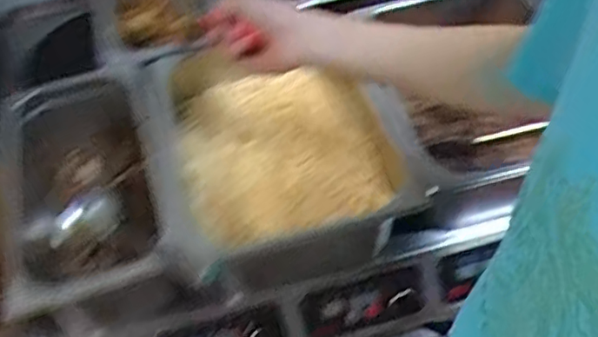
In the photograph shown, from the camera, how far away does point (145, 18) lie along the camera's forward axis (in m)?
1.19

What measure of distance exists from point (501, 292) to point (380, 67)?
47.3 cm

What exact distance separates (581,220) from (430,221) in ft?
1.53

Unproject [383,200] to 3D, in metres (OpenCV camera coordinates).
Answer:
(0.102, 0.038, 0.708)

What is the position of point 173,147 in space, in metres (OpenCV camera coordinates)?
(-0.163, -0.028, 0.758)

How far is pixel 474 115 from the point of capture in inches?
31.99

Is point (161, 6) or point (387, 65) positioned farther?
point (161, 6)

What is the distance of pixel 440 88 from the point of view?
833 mm

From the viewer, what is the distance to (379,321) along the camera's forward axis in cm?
76.6

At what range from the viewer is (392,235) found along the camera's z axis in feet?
2.41

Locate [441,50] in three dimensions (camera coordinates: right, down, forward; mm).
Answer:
(203, -169, 838)

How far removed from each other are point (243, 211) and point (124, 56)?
338 mm

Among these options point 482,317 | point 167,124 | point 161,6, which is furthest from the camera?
point 161,6

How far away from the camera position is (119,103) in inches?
38.53

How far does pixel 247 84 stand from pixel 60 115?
0.31 m

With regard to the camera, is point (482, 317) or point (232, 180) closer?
point (482, 317)

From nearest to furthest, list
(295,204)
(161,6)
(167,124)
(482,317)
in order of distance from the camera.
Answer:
(482,317), (295,204), (167,124), (161,6)

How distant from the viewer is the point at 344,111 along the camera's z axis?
78.7 cm

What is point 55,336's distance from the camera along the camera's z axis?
2.344 ft

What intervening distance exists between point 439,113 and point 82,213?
1.676 ft

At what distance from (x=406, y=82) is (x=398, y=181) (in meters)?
0.18

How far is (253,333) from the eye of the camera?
2.351ft

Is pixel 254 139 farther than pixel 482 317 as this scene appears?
Yes
